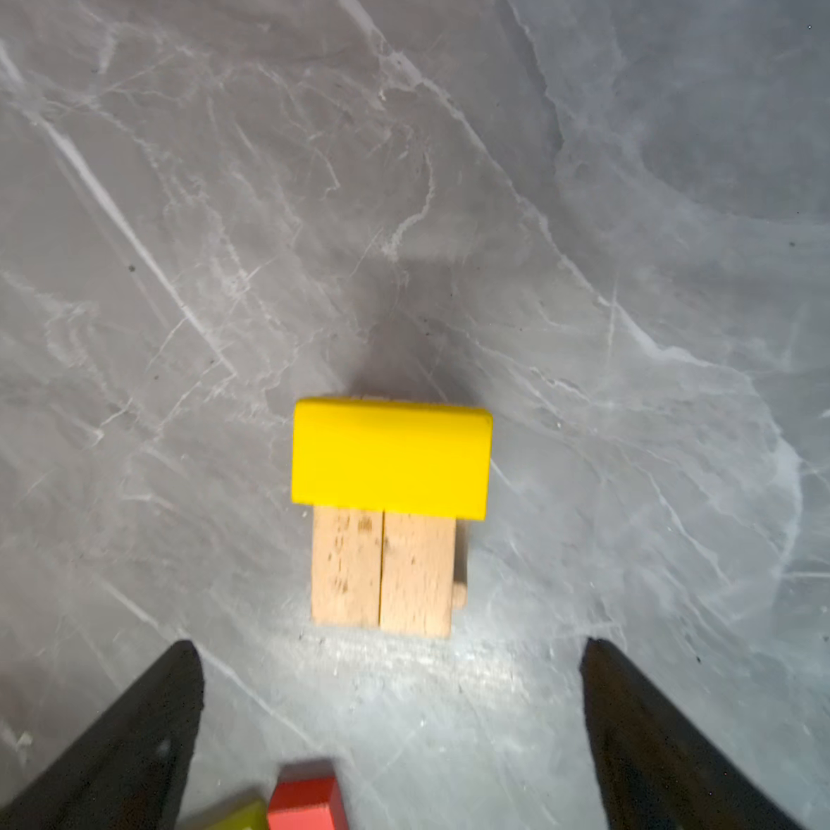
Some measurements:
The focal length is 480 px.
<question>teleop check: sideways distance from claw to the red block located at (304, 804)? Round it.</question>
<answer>Estimate: 0.04 meters left.</answer>
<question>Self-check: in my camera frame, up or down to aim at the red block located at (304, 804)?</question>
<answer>The gripper should go down.</answer>
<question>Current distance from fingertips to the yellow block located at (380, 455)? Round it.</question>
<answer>My estimate: 0.06 meters.</answer>
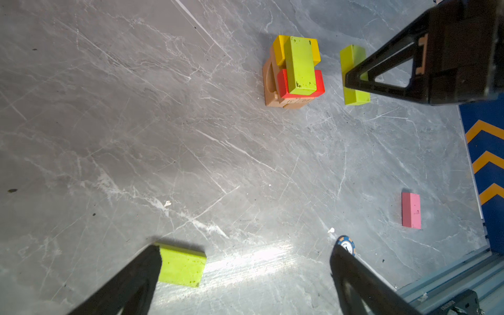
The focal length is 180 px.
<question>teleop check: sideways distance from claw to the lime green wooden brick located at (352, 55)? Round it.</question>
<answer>Estimate: 0.12 meters right.</answer>
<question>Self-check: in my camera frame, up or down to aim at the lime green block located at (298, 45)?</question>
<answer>The gripper should go up.</answer>
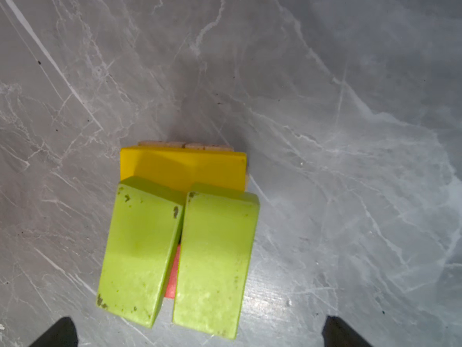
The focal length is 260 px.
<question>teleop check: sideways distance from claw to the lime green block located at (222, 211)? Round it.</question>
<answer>Estimate: 0.01 meters right.</answer>
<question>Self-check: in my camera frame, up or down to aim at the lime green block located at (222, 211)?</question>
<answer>The gripper should go up.</answer>
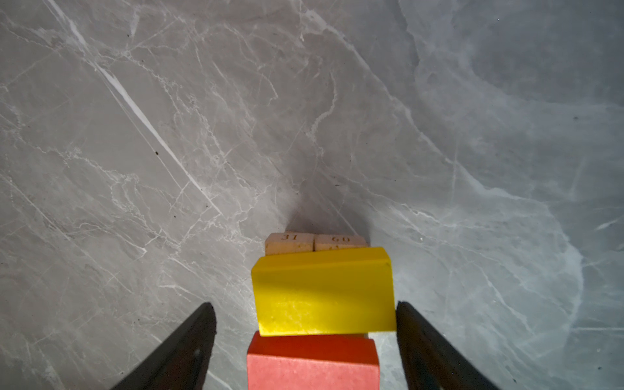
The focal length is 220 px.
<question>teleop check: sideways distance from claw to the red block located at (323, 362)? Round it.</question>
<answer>Estimate: 0.01 meters right.</answer>
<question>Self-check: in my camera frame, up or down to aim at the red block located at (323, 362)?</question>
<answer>The gripper should go down.</answer>
